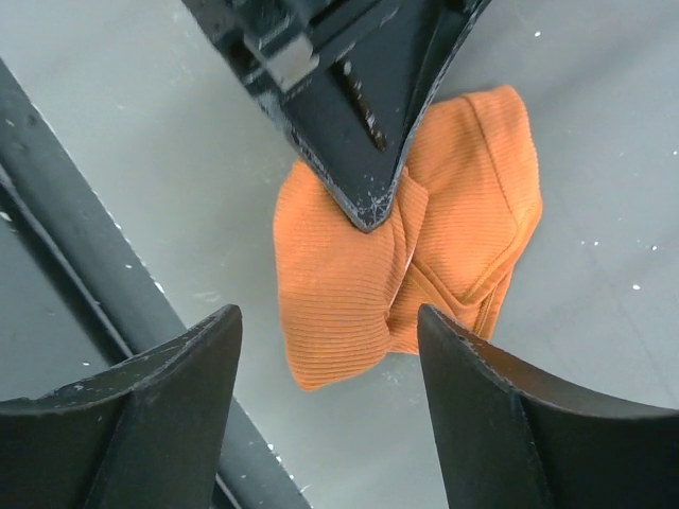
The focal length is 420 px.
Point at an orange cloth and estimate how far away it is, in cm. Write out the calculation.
Location: (453, 238)
Edge pixels: (278, 274), (541, 198)
Apparent size = sqrt((541 - 278)^2 + (274 - 198)^2) = 274 px
Physical size ≈ 11.4 cm
Depth = focal length * physical size / apparent size = 420 * 11.4 / 274 = 17.5 cm
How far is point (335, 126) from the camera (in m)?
0.13
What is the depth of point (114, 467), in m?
0.06
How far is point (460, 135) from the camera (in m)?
0.18
